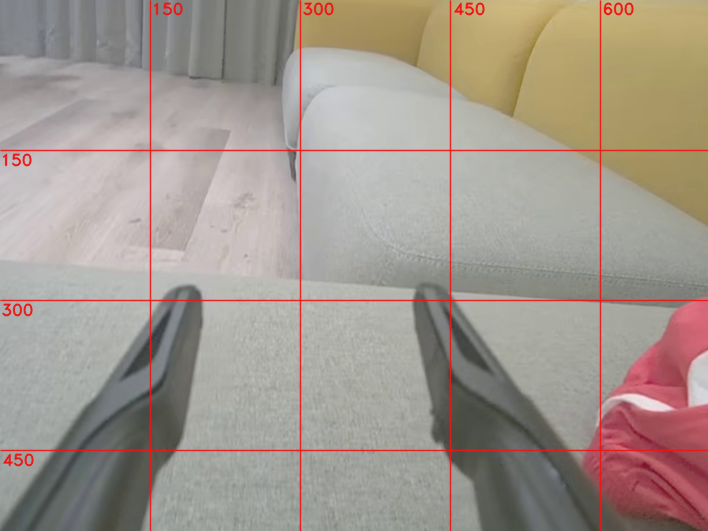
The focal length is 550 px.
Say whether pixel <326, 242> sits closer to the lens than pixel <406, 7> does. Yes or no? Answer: yes
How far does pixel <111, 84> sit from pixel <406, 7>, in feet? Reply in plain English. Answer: 5.3ft
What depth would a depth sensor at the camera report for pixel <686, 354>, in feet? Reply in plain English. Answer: Somewhere near 0.8ft.
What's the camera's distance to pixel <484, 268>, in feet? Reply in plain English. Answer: 2.0ft from the camera.
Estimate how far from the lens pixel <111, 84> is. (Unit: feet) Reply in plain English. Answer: 9.4ft.
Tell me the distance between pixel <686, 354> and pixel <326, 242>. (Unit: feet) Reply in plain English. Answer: Approximately 1.8ft.
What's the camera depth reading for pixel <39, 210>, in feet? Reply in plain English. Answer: It's roughly 4.2ft from the lens.
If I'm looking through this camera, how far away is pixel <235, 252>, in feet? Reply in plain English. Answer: Around 4.1ft.
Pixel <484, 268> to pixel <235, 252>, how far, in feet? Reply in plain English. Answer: Best guess: 2.6ft.
